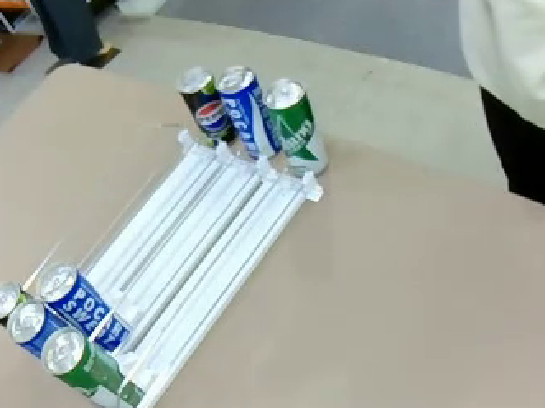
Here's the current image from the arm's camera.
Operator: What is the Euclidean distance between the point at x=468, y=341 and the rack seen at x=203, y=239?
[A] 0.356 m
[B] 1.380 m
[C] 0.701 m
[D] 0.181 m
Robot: A
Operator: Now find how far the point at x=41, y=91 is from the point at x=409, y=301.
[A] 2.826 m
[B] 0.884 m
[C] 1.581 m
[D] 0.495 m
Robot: B
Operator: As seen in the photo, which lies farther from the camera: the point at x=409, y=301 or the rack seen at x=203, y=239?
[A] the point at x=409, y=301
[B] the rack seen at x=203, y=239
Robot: B
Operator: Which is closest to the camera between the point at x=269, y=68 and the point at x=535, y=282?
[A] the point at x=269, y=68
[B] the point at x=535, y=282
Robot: B
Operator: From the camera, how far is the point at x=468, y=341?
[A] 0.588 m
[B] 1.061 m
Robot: A
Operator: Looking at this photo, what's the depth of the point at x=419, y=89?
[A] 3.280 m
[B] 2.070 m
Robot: B
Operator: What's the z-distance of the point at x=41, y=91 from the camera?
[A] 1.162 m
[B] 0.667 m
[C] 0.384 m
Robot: A
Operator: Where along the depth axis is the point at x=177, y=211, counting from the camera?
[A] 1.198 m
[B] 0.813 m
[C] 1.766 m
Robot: B
